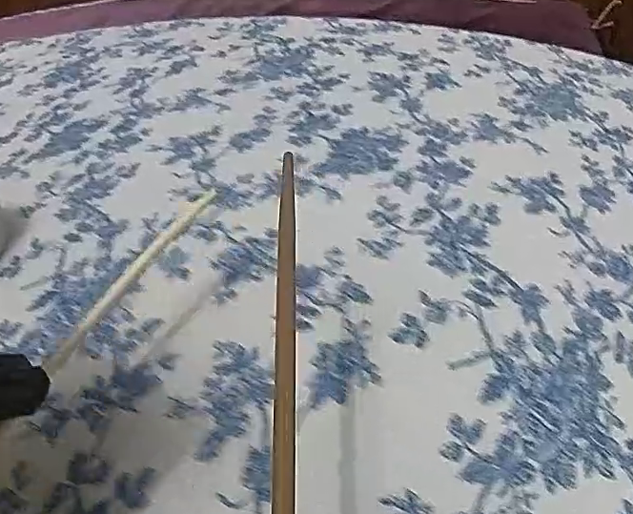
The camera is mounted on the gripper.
The point at 257,452 and the point at 38,453: distance, in inches?
Answer:
My estimate is 3.8in.
How far away does the point at 38,453 sit from the point where this was shot, in inches?
Answer:
Somewhere near 8.6in.
If I'm looking through this camera, how far away is the point at 261,340, in inches?
Answer:
Depth: 10.2in.
Which is further into the scene, the point at 93,352 or the point at 548,129?
Answer:
The point at 548,129 is the more distant one.
